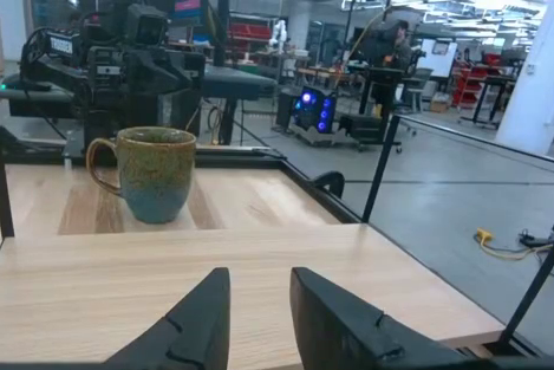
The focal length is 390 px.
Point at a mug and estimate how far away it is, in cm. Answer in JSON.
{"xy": [155, 149], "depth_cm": 45.2}
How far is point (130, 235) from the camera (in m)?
0.386
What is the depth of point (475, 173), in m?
3.935
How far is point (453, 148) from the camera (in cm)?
478.5
